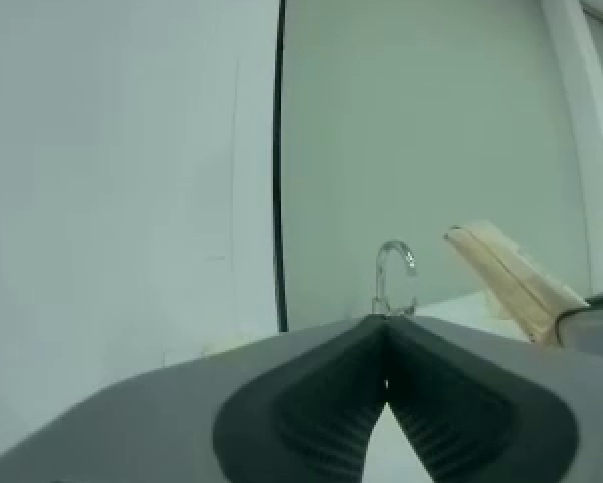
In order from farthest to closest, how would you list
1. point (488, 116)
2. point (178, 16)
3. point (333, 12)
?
point (488, 116) → point (333, 12) → point (178, 16)

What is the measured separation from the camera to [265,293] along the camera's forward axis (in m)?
0.758

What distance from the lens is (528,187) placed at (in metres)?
1.065

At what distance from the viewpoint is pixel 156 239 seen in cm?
72.2

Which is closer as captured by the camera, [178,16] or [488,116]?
[178,16]

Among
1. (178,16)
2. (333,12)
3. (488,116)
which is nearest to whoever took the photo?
(178,16)

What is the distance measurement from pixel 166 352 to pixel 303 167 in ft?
2.049

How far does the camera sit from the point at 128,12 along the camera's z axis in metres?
0.675

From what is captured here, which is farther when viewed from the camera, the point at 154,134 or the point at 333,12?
the point at 333,12

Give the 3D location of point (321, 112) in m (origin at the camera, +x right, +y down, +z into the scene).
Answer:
(0.052, -0.420, 0.926)

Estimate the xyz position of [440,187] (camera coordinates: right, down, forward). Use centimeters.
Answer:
(50.0, -18.5, 99.4)

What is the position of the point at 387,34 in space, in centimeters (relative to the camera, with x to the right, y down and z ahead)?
(29.9, -80.0, 95.1)

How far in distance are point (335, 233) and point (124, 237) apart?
57.3 cm

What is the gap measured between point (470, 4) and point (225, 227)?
150.1cm

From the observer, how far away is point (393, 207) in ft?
3.172

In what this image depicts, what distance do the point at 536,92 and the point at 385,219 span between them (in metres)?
1.119

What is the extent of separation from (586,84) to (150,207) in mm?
2032

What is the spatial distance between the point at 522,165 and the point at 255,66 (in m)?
1.166

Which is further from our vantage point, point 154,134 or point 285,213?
point 285,213

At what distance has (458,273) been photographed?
101.0cm

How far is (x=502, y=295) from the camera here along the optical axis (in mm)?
154

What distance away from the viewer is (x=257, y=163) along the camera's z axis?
0.745 meters

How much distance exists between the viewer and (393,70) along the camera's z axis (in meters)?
0.959
